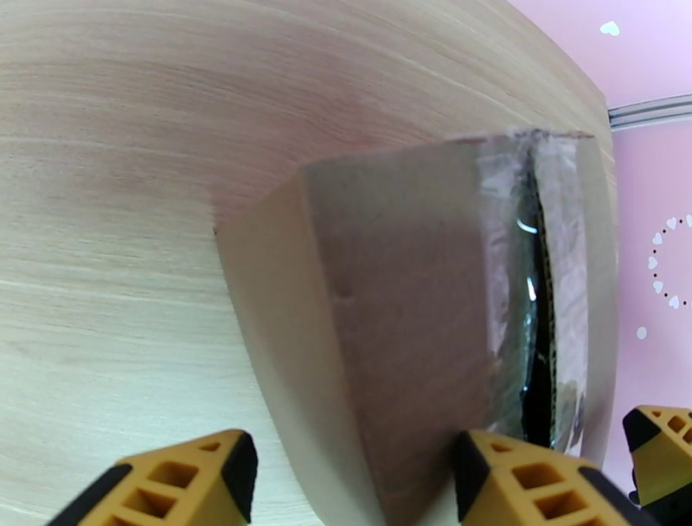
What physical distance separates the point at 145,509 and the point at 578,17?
62.3 centimetres

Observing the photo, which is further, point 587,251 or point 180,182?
point 180,182

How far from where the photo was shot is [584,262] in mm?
100

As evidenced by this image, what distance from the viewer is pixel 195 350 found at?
200 mm

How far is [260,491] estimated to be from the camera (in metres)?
0.218

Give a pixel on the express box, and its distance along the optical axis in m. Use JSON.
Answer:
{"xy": [415, 293], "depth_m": 0.074}

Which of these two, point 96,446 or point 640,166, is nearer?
point 96,446

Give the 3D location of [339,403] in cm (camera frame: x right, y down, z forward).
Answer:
(-0.3, 3.0, 7.8)

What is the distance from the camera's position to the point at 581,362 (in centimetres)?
10.3

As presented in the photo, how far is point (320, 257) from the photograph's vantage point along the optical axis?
66mm

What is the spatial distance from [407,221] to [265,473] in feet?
0.737

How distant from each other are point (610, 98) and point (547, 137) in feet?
2.227

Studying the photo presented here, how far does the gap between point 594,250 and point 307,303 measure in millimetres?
98

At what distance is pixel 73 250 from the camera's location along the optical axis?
0.532 ft

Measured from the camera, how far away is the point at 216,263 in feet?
0.676

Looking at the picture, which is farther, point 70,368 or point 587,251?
point 70,368

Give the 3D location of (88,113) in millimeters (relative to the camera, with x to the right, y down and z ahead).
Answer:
(-163, -96, 160)

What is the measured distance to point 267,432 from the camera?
222 mm
